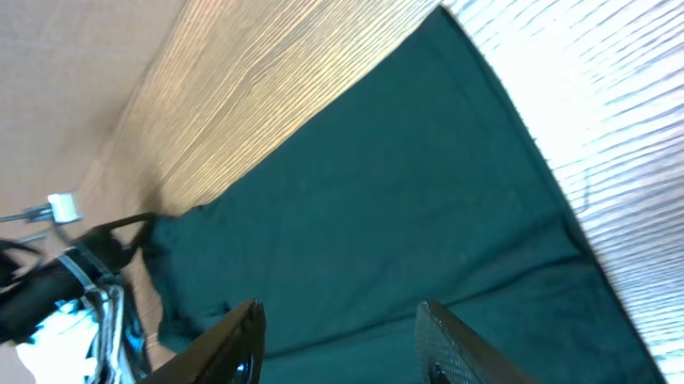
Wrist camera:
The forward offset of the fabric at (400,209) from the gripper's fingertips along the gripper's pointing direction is 8.4 in.
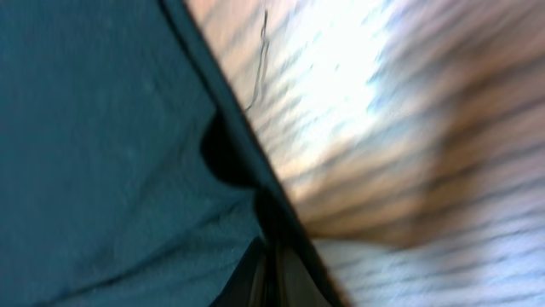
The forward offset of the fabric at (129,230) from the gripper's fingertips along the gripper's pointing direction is 1.9 in.
